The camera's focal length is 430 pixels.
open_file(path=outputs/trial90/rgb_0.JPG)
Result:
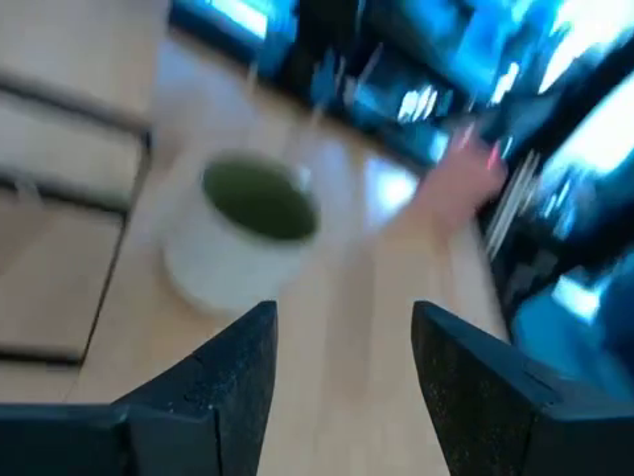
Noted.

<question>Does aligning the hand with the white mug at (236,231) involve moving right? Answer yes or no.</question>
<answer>no</answer>
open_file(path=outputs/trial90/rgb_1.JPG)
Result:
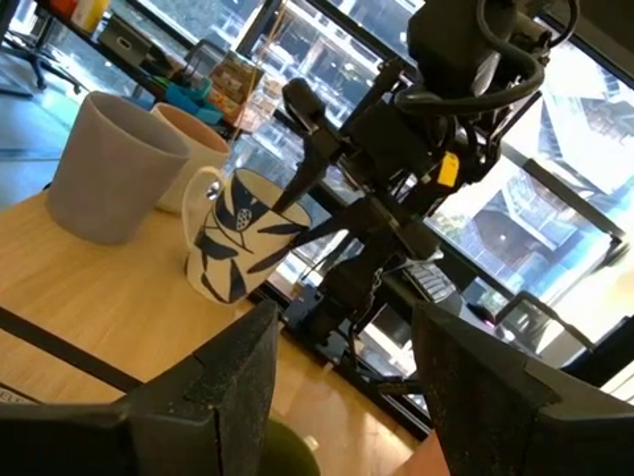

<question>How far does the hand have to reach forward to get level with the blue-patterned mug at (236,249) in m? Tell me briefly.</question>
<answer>Something like 0.242 meters.</answer>
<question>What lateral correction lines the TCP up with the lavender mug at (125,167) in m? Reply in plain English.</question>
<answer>0.143 meters left to line up with the lavender mug at (125,167).</answer>
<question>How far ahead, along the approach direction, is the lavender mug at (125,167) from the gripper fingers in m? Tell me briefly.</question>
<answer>Roughly 0.218 meters ahead of the tips.</answer>
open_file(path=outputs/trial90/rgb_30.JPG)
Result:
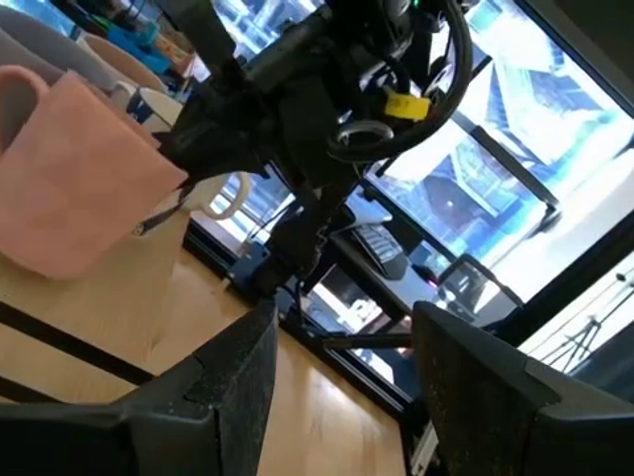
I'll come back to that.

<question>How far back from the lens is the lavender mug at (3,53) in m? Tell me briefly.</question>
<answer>Depth: 0.267 meters.</answer>
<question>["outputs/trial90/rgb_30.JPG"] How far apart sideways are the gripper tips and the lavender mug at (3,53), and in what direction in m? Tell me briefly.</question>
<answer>Roughly 0.201 meters left for the lavender mug at (3,53).</answer>
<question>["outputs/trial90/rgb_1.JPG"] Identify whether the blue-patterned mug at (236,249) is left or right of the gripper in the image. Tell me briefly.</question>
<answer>Should be left.</answer>
